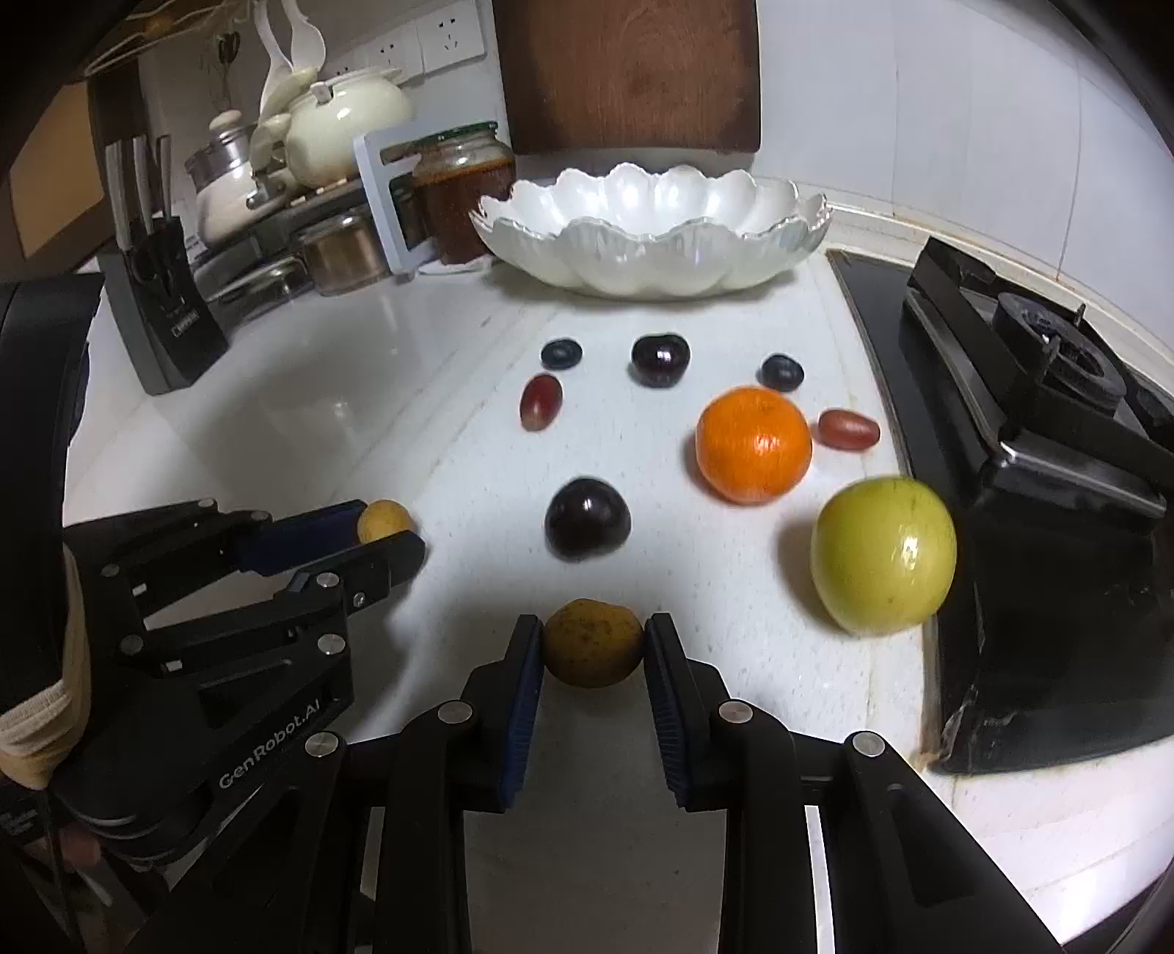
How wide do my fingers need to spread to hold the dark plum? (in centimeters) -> That'd be about 2.9 cm.
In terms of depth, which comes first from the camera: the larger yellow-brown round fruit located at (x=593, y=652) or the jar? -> That would be the larger yellow-brown round fruit.
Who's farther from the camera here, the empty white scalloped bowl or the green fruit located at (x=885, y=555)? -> I'd go with the empty white scalloped bowl.
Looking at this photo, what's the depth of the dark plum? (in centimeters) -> Its depth is about 14.5 cm.
